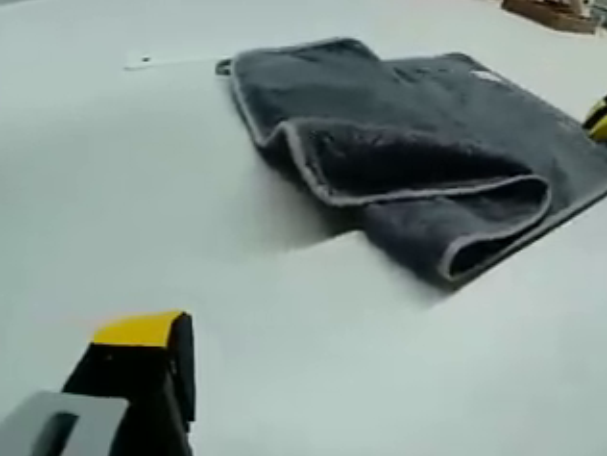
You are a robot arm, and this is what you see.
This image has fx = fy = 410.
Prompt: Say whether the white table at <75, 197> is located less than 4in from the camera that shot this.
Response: no

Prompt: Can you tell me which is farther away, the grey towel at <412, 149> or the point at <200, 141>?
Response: the point at <200, 141>

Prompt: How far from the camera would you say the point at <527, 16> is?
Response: roughly 42.4in

